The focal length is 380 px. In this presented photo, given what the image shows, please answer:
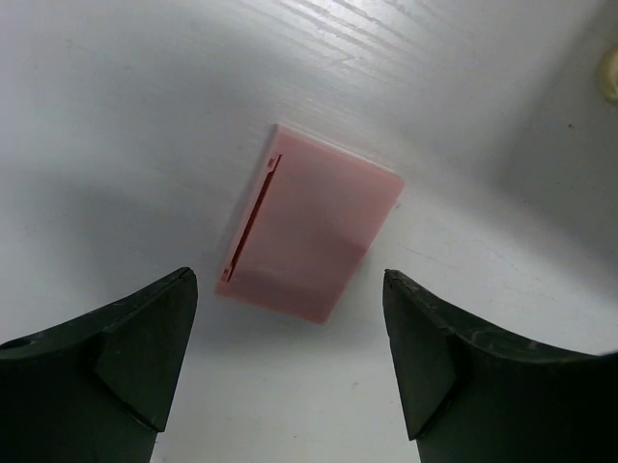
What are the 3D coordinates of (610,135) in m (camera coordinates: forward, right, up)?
(0.153, 0.126, 0.041)

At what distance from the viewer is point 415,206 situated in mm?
160

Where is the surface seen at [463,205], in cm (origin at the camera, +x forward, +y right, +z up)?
(16.2, 6.9, 1.3)

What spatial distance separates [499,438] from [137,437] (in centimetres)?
8.5

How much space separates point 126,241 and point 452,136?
0.449ft

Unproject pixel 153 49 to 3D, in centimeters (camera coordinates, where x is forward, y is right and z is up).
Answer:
(12.4, -4.9, 6.1)

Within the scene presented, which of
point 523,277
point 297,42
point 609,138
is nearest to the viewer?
point 297,42

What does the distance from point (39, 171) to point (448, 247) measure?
0.169m

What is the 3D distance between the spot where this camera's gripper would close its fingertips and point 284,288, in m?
0.022

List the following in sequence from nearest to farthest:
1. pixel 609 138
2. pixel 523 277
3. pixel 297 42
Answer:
pixel 297 42 < pixel 609 138 < pixel 523 277

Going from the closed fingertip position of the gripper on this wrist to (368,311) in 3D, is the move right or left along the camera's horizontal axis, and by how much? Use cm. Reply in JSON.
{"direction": "right", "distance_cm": 3.7}

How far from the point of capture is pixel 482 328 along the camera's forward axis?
8.7 centimetres

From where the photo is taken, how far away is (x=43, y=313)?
0.166m

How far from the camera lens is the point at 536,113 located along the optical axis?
0.146 metres

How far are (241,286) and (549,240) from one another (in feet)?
0.470

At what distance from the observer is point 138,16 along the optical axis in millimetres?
119

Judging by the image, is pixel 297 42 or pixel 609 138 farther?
pixel 609 138

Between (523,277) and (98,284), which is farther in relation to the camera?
(523,277)

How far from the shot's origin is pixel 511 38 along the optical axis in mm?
133

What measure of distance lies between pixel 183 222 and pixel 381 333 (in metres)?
0.110

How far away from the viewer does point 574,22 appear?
0.132m

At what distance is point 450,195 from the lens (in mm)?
159

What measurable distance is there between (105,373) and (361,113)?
0.115 meters

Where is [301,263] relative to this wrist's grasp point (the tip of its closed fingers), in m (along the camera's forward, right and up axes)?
(0.015, 0.005, 0.004)

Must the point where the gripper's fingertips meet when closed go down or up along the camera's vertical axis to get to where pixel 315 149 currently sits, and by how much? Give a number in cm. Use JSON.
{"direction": "up", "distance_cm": 4.9}

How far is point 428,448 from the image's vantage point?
0.096 meters

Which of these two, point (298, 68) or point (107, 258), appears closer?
point (298, 68)
